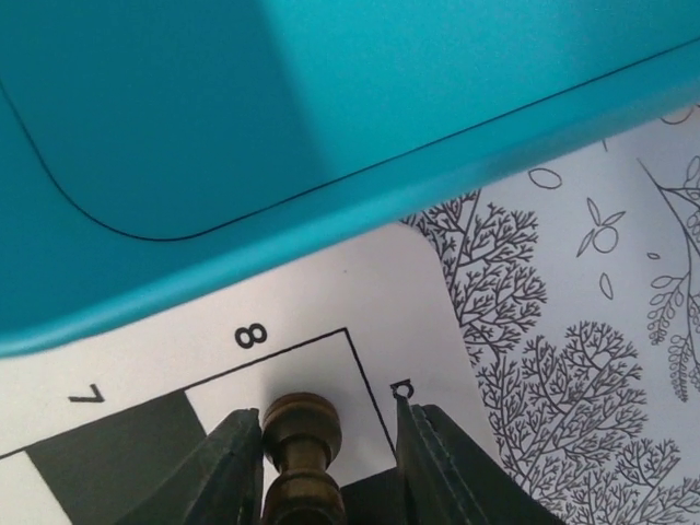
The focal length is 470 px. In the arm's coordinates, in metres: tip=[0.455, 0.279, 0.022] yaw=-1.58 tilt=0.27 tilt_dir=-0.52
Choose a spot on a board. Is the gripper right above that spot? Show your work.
Board: pixel (39, 438)
Where the gripper would land: (339, 433)
Gap right in the picture ≈ -0.063 m
Gap up in the picture ≈ -0.003 m
Picture right, in the arm's axes = (cos(yaw), sin(yaw)) = (cos(-1.58), sin(-1.58)) = (-0.009, -1.000)
Picture up, in the arm's axes = (-sin(yaw), cos(yaw)) = (1.000, -0.009)
Move = gap right · picture right + gap up · picture up = -0.063 · (-0.009, -1.000) + (-0.003) · (1.000, -0.009) = (-0.002, 0.063) m
Goal = tip + move = (0.455, 0.279) + (-0.002, 0.063) = (0.453, 0.342) m
Distance to move = √((-0.002)² + 0.063²) = 0.063 m
Lined up (within 0.02 m)? 0.063 ≥ 0.02, so no
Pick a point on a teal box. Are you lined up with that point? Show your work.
Teal box: pixel (129, 148)
Where the gripper would land: (339, 433)
Gap right in the picture ≈ -0.038 m
Gap up in the picture ≈ 0.057 m
Picture right, in the arm's axes = (cos(yaw), sin(yaw)) = (cos(-1.58), sin(-1.58)) = (-0.009, -1.000)
Picture up, in the arm's axes = (-sin(yaw), cos(yaw)) = (1.000, -0.009)
Move = gap right · picture right + gap up · picture up = -0.038 · (-0.009, -1.000) + 0.057 · (1.000, -0.009) = (0.057, 0.037) m
Goal = tip + move = (0.455, 0.279) + (0.057, 0.037) = (0.512, 0.316) m
Distance to move = √(0.057² + 0.037²) = 0.068 m
Lined up (within 0.02 m)? 0.068 ≥ 0.02, so no
